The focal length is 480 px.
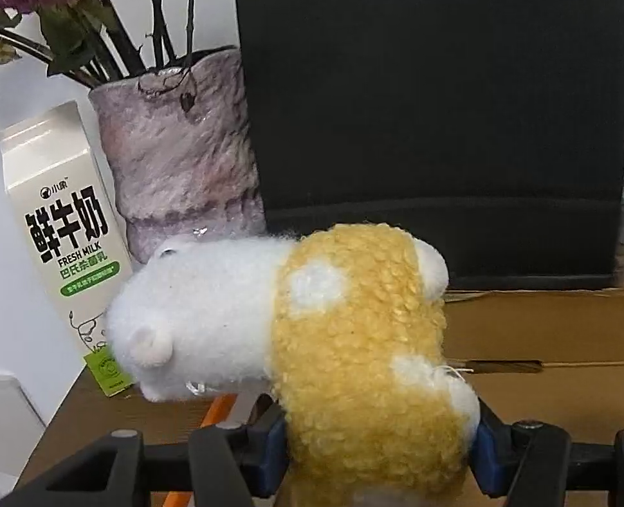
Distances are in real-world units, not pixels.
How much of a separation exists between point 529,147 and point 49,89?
46.3 centimetres

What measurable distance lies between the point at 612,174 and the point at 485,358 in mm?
162

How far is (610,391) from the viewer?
28.4cm

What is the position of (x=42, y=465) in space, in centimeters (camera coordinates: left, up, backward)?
(22.6, -16.3, -31.7)

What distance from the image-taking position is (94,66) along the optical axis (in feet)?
1.002

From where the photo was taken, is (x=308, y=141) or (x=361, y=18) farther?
(x=308, y=141)

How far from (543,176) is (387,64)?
0.408 feet

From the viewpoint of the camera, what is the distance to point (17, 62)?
42.6 centimetres

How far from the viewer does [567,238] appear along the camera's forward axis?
0.299 meters

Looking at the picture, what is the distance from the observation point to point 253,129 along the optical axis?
0.315 meters

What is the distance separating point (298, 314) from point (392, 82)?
202 millimetres

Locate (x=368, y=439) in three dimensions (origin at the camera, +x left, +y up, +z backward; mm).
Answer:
(-13, -45, -109)

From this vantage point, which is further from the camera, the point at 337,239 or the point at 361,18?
the point at 361,18

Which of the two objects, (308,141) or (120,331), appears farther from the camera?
(308,141)

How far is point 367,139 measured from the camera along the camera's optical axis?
304 mm

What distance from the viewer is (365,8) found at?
0.872 feet

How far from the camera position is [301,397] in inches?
4.72
